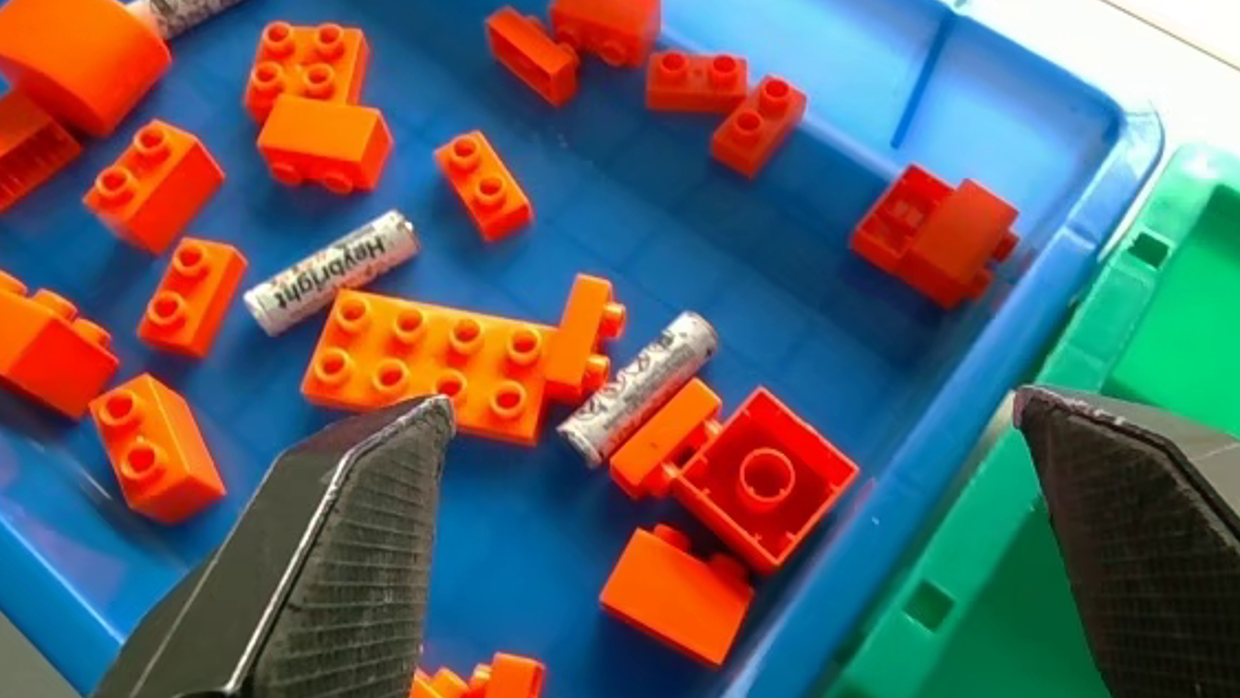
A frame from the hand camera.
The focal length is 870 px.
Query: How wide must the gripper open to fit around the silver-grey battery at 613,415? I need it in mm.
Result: 13
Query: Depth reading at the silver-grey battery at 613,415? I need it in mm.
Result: 211
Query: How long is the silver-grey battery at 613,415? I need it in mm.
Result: 47
